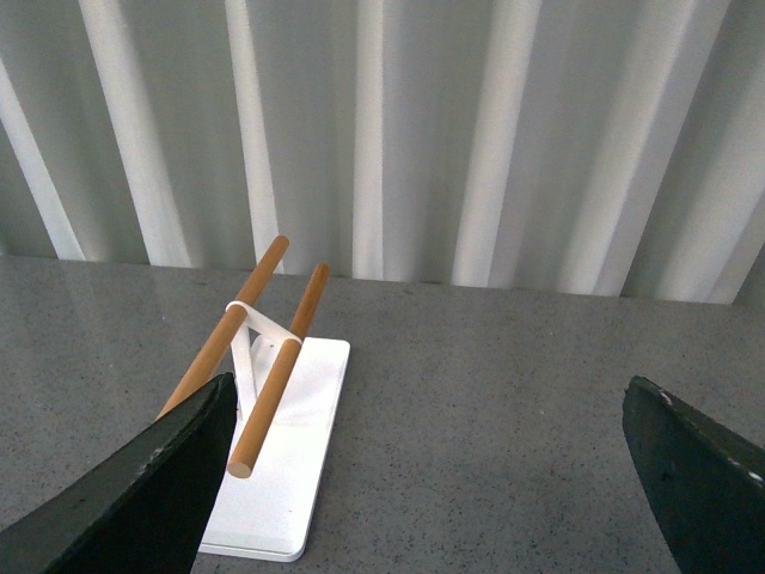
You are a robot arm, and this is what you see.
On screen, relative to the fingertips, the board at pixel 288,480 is lower.
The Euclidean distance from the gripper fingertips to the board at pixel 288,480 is 33.2 centimeters.
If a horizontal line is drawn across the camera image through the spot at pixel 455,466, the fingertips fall above it.
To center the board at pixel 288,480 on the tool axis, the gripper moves 8.6 centimeters left and 26.1 centimeters down.
